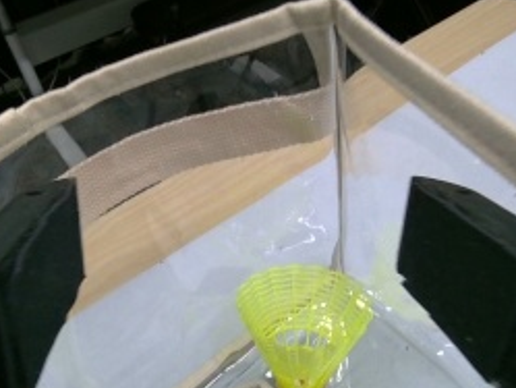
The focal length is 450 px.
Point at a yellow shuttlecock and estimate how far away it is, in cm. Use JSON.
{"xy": [303, 303], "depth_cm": 23.6}
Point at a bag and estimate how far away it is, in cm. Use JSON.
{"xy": [245, 179], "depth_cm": 39.1}
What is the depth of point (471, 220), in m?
0.08
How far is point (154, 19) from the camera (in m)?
1.20
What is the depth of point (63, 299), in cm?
9.0
